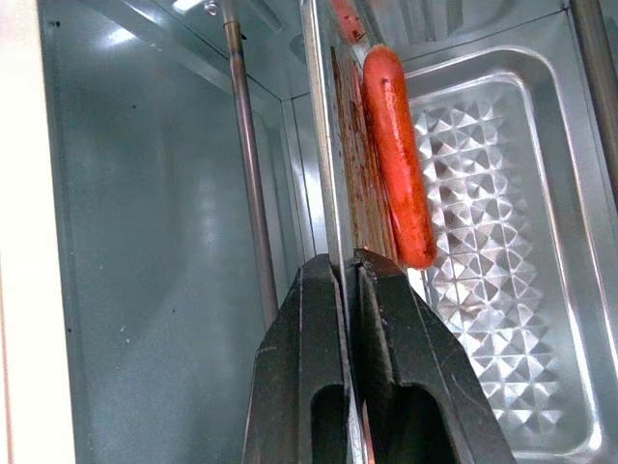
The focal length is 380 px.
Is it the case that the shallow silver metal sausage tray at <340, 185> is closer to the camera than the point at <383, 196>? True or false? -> True.
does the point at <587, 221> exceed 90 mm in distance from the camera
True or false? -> True.
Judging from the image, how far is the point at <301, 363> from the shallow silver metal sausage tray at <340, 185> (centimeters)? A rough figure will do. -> 5
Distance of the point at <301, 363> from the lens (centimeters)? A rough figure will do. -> 6
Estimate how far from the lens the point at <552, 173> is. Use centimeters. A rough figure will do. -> 22
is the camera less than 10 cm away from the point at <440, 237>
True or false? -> False.
